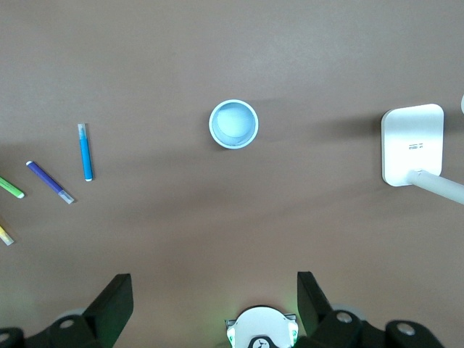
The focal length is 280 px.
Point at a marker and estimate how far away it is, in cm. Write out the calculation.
Location: (32, 166)
Edge pixels: (28, 161), (72, 202)
Span in the image = √((72 − 28)² + (202 − 161)²) = 60 px
Physical span ≈ 13.4 cm
Distance from the camera = focal length × physical span ÷ span in the image = 280 × 13.4 ÷ 60 = 62.5 cm
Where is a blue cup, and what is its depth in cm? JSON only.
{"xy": [234, 119], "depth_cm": 58.9}
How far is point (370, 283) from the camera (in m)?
0.698
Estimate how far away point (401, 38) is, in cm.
54.7
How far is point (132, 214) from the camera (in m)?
0.677
